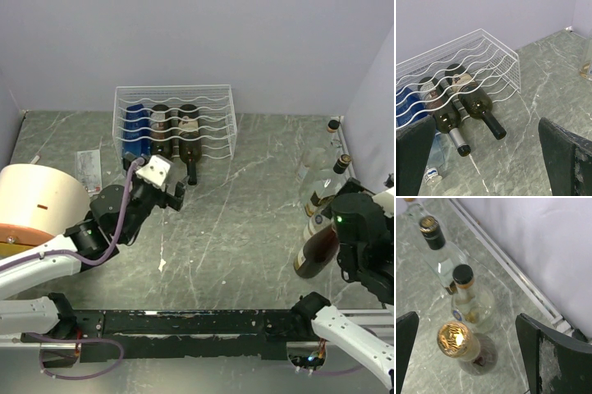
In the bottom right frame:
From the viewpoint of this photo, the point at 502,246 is 59.1 centimetres away.
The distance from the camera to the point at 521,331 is 13.7 centimetres.
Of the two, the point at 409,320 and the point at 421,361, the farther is the point at 421,361.
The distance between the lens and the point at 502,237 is 55.4 centimetres.
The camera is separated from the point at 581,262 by 35.2 centimetres.
